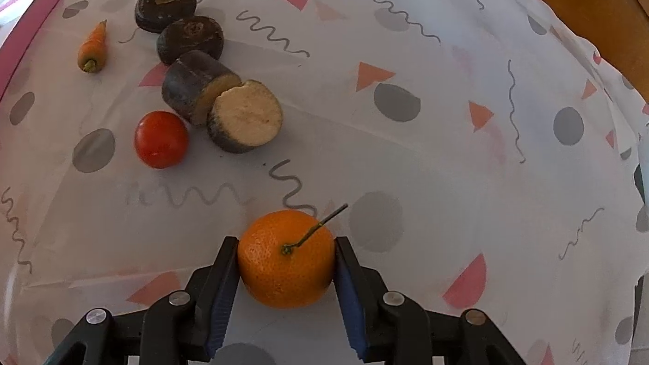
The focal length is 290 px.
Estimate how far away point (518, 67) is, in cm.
17.5
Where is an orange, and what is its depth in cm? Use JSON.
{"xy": [287, 267], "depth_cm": 10.0}
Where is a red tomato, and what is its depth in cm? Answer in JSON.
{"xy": [161, 139], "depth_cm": 12.7}
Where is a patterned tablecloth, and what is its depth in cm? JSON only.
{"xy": [430, 123], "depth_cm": 16.1}
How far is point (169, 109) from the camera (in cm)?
15.6
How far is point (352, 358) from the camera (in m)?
0.110
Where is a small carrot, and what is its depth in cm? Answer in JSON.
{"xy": [94, 49], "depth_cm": 15.5}
